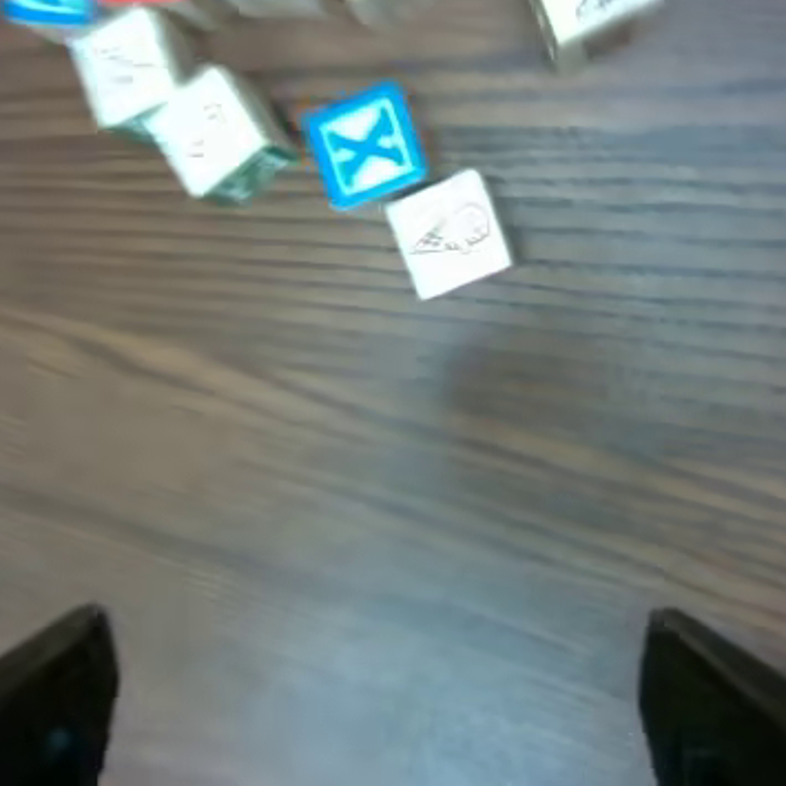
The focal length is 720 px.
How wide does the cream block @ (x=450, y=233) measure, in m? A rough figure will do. About 0.03 m.
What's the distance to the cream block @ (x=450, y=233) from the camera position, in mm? Roughly 208 mm from the viewpoint.
